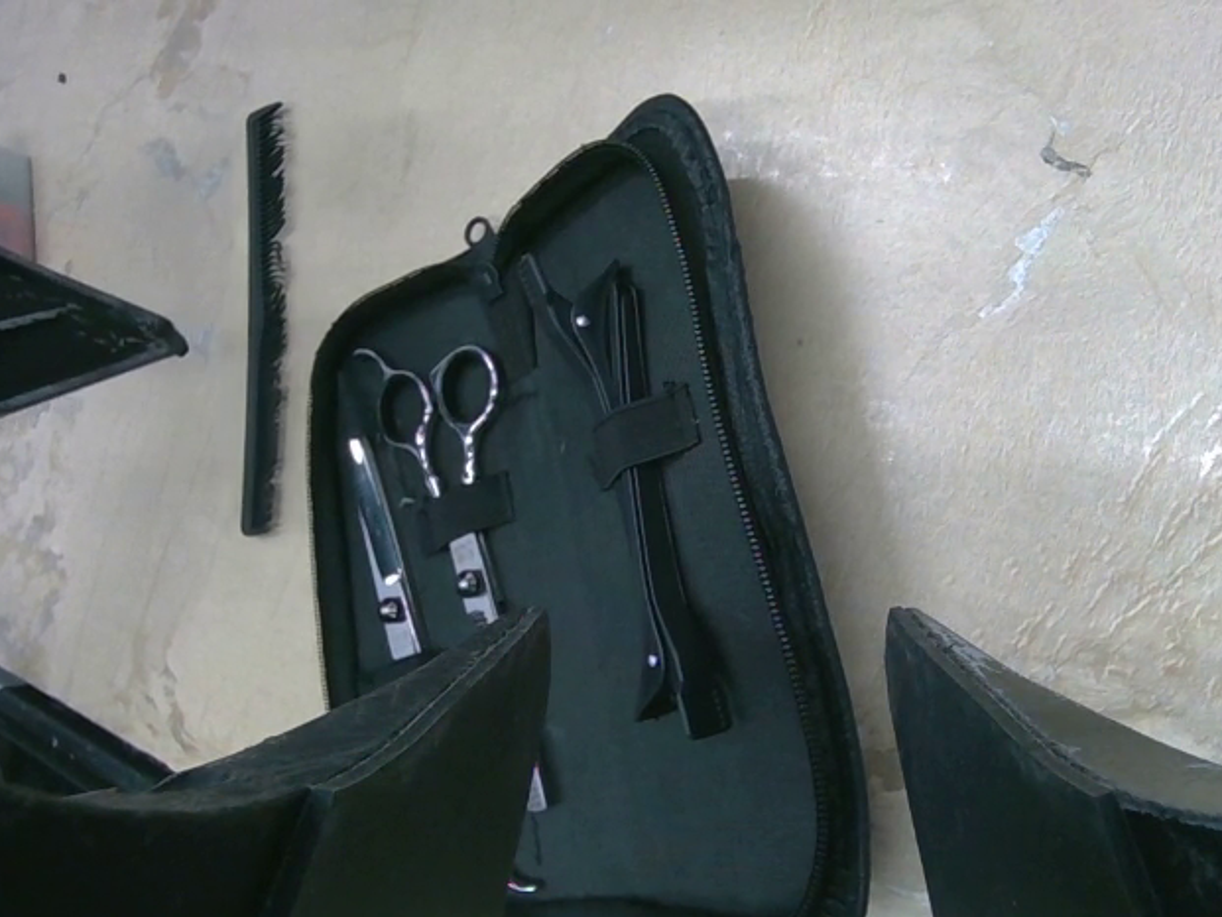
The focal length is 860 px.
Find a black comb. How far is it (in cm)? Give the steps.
Pixel: (264, 132)
Edge pixels: (262, 532), (268, 105)
Apparent span = √((268 − 262)² + (532 − 105)²) = 427 px
Actual span ≈ 17.2 cm
Depth = focal length × actual span ÷ apparent span = 860 × 17.2 ÷ 427 = 34.6 cm
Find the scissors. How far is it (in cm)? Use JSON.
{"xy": [467, 550], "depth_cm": 26.8}
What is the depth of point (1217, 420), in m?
0.182
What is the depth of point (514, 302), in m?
0.264
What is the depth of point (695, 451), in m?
0.210
